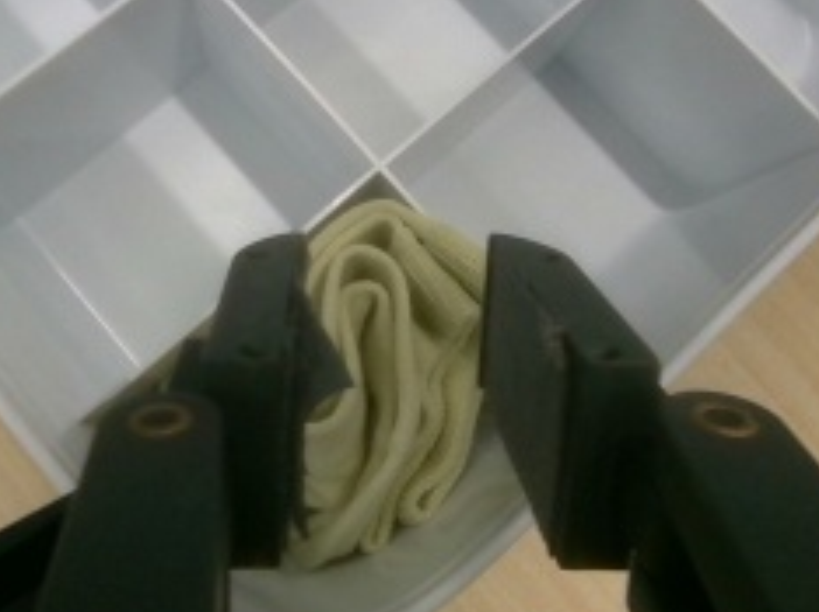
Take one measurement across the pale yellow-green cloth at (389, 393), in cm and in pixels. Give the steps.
Actual size ≈ 6.2 cm
Edge pixels: (378, 546), (403, 208)
Apparent size = √((403 − 378)² + (546 − 208)²) = 339 px
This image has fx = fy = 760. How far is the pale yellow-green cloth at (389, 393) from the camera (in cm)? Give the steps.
Depth = focal length × actual size ÷ apparent size = 760 × 6.2 ÷ 339 = 13.9 cm
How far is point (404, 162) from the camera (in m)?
0.166
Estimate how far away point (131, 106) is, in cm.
19.9
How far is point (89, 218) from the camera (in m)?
0.204
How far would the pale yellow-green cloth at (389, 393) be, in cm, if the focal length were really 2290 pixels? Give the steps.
Depth = focal length × actual size ÷ apparent size = 2290 × 6.2 ÷ 339 = 41.9 cm
